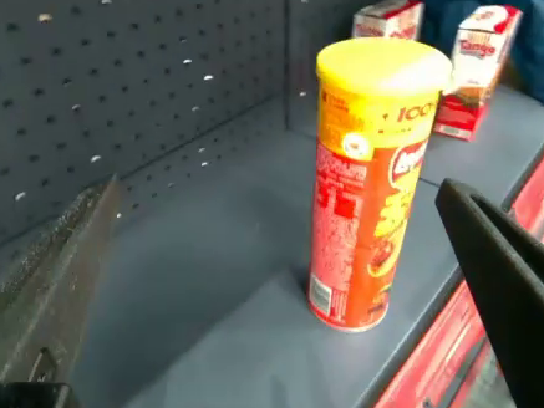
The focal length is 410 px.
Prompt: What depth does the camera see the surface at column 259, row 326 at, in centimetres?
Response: 32.8 centimetres.

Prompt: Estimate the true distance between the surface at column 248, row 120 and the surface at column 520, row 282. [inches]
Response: ~18.8 inches

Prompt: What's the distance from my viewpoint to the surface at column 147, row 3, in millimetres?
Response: Looks like 366 millimetres.

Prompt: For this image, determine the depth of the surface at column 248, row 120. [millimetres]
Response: The camera is 542 millimetres from the surface at column 248, row 120.

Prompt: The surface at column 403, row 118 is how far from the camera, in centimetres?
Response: It's 21.0 centimetres away.

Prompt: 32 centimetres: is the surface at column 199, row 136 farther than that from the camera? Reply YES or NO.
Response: YES.

